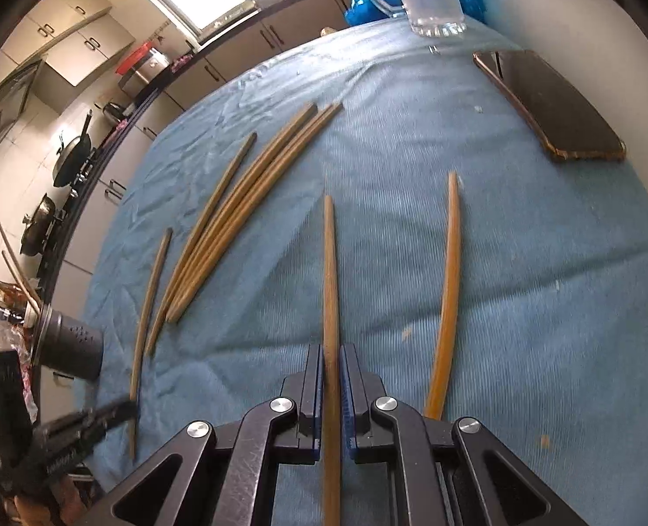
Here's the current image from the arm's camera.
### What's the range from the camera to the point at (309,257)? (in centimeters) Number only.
16.1

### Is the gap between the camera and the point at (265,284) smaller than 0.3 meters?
Yep.

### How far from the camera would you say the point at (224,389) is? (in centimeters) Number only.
14.6

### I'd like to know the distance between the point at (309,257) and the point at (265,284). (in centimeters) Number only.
3.3

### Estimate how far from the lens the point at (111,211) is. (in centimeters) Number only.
89.5

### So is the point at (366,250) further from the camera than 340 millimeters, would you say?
Nope.

